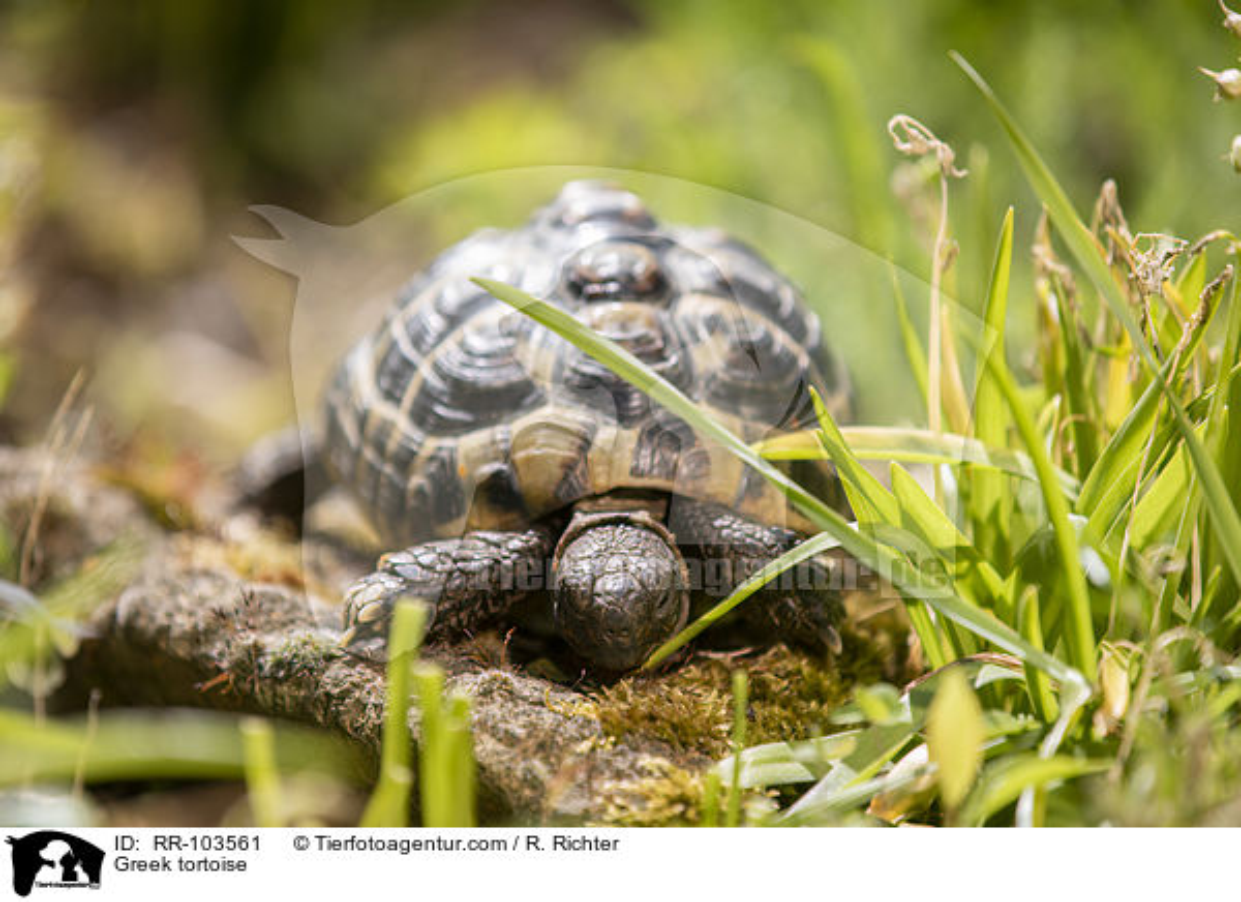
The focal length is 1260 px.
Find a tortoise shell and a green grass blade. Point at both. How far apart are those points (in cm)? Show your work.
Tortoise shell: pixel (553, 402), depth ~ 29.3 cm
Green grass blade: pixel (784, 483), depth ~ 24.8 cm
Difference across the image ~ 5.1 cm
Depth difference = 29.3 - 24.8 = 4.5 cm
Total distance = sqrt(difference across the image**2 + depth difference**2) = sqrt(5.1**2 + 4.5**2) = 6.8 cm
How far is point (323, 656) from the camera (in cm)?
28.6
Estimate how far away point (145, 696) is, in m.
0.340
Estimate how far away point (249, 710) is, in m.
0.303
